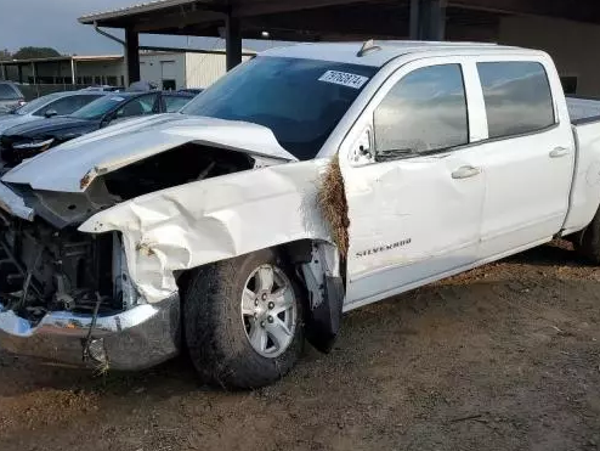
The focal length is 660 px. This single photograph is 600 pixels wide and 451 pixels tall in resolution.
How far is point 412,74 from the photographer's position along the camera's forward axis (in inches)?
165

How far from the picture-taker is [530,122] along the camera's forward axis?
4995 millimetres

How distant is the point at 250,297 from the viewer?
12.0 ft

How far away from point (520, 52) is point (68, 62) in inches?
1666

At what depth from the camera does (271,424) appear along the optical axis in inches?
135

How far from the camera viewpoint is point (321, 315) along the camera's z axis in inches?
149

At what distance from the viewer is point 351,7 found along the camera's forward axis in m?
17.4

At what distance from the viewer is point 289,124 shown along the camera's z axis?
163 inches

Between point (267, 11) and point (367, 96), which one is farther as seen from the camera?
point (267, 11)

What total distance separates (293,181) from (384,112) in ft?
2.68

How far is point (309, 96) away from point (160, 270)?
1.65 metres

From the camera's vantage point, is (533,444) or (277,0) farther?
(277,0)

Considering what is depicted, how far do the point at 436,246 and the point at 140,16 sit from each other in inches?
686

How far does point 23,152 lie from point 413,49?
279 inches

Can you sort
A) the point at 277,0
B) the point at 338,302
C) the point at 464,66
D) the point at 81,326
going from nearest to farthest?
the point at 81,326 → the point at 338,302 → the point at 464,66 → the point at 277,0

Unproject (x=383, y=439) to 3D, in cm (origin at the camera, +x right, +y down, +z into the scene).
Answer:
(42, 107, 327)

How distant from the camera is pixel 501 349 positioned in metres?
4.34

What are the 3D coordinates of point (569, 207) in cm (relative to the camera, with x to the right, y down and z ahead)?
(226, -15, 542)

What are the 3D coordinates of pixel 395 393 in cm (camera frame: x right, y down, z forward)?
(55, 96, 374)

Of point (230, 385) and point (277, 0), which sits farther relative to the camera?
point (277, 0)

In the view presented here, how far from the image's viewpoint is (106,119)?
35.4 ft

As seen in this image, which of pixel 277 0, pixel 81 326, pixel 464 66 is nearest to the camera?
pixel 81 326

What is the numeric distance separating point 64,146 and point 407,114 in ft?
6.94
